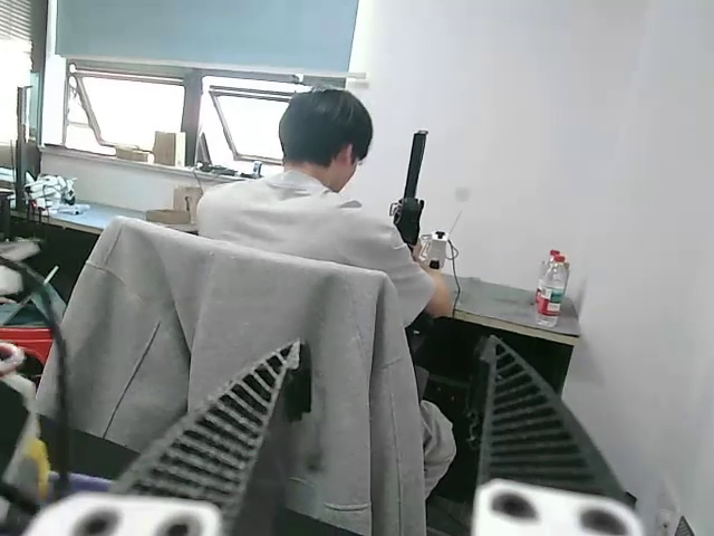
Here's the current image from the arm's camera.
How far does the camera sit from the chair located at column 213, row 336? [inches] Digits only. 28.9
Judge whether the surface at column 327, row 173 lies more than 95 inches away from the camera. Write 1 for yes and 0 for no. 0
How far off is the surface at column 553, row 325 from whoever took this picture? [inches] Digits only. 58.7
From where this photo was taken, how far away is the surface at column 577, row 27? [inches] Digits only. 64.7
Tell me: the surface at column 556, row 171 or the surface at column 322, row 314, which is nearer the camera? surface at column 322, row 314
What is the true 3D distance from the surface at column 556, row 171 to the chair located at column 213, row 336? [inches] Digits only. 55.1
